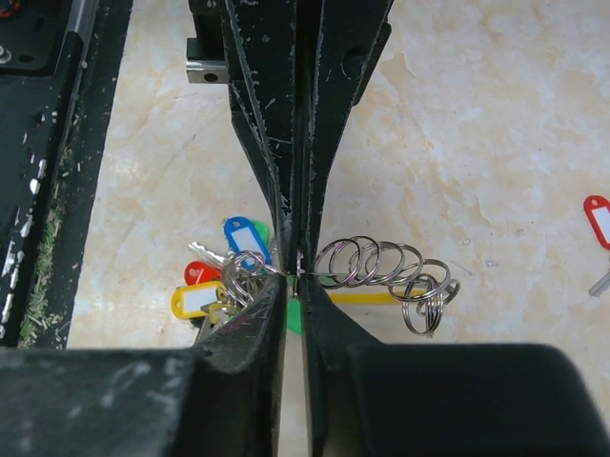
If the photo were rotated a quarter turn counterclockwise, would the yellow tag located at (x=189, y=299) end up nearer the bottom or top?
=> Bottom
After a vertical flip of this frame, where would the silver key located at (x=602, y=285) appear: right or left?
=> Right
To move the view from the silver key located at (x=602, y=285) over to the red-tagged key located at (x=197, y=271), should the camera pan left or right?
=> Left
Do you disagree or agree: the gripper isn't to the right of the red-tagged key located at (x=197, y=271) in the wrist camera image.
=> Disagree
